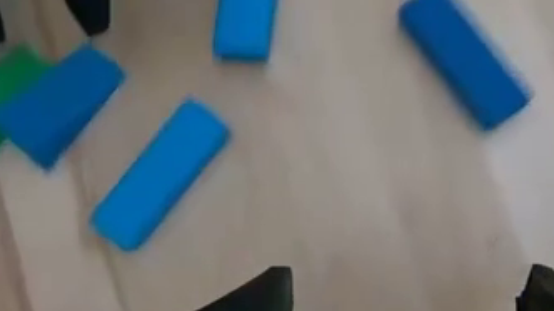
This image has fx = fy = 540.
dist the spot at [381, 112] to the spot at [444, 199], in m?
0.052 m
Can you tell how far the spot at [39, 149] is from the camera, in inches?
11.0 in
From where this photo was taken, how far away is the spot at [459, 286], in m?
0.238 m
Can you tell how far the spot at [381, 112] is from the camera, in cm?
26.1 cm
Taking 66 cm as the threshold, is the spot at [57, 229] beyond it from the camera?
no
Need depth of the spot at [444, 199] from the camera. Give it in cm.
24.7 cm
